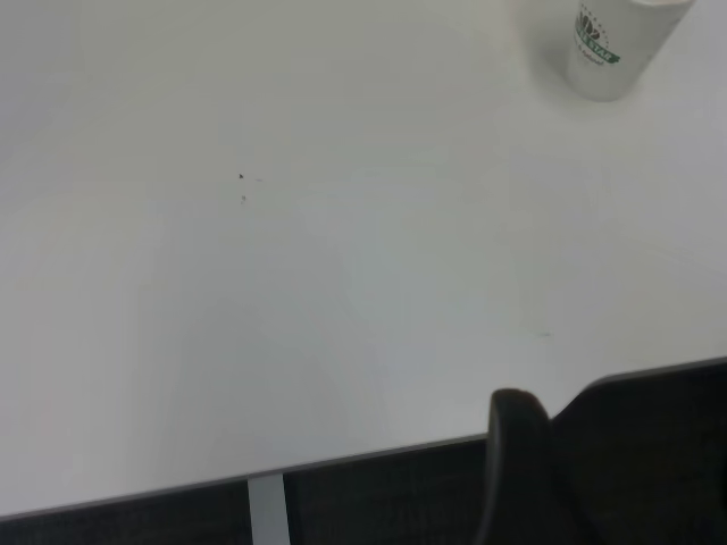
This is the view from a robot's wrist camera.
- Any cup in view?
- yep
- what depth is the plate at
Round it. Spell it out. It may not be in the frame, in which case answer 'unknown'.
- unknown
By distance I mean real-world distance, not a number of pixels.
- what is distance between the spot at pixel column 426, row 504 and the spot at pixel column 290, row 239
Round it. Spell it out.
- ninety-one centimetres
- What's the distance to the spot at pixel column 95, row 270 from the camera position? Round it. Spell it out.
- fifty-three centimetres
